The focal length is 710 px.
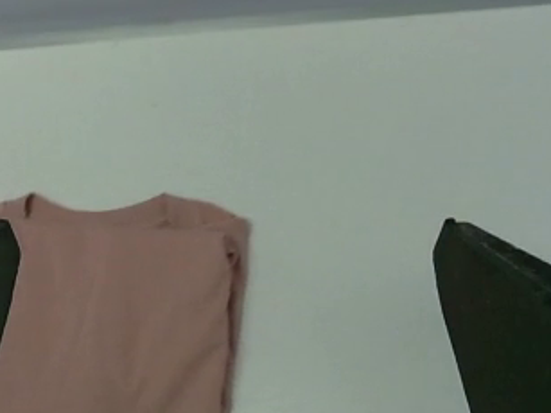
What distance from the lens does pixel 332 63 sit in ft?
2.290

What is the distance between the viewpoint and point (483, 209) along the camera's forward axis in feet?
1.986

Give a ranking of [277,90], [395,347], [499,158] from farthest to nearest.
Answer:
1. [277,90]
2. [499,158]
3. [395,347]

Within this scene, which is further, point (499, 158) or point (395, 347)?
point (499, 158)

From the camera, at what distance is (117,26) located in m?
0.755

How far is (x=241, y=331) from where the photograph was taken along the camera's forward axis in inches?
22.65

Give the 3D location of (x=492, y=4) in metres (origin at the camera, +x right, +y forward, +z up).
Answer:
(0.219, 0.715, 0.204)

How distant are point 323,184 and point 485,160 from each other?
14.1cm

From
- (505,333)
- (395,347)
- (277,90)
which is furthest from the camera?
(277,90)

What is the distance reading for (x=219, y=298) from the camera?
585 mm

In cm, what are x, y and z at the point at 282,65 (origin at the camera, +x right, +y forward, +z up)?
(0.7, 70.5, 14.2)

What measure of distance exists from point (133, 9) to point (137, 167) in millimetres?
196

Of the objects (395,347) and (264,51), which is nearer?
(395,347)

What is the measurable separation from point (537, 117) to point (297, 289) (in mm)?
267

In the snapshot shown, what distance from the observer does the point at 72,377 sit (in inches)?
22.21

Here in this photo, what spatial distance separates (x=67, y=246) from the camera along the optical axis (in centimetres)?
62.3

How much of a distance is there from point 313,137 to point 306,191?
0.188 feet

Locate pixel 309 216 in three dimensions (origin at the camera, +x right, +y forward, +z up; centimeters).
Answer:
(2.9, 61.9, -0.8)

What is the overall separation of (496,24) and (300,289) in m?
0.337

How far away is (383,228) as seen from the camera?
607mm

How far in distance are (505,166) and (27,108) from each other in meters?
0.467

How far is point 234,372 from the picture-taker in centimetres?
56.0
